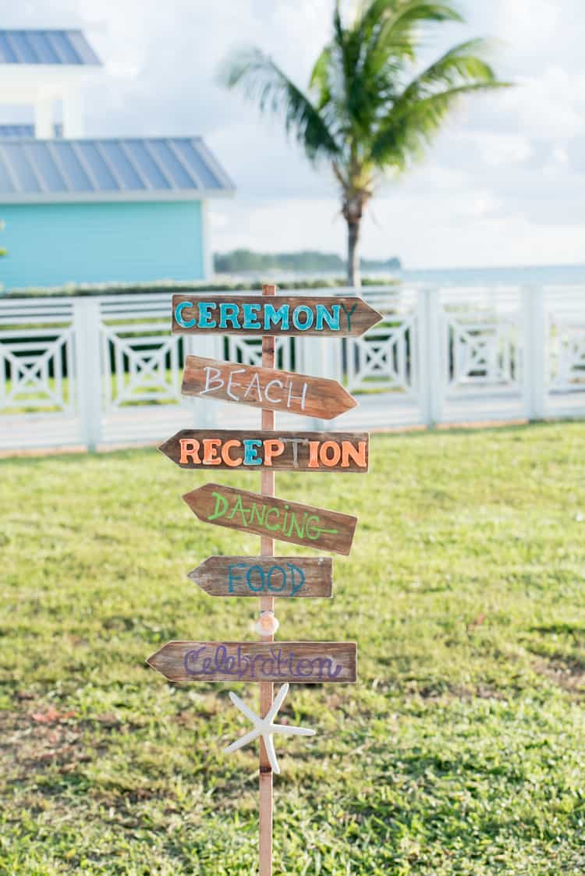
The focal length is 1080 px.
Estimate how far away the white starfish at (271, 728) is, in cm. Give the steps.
Edge pixels: (229, 693), (278, 774)
True size ≈ 27.0 cm
Size in pixels = √((278 - 229)² + (774 - 693)²) = 95 px
Depth = focal length × true size / size in pixels = 1080 × 27.0 / 95 = 306.9 cm
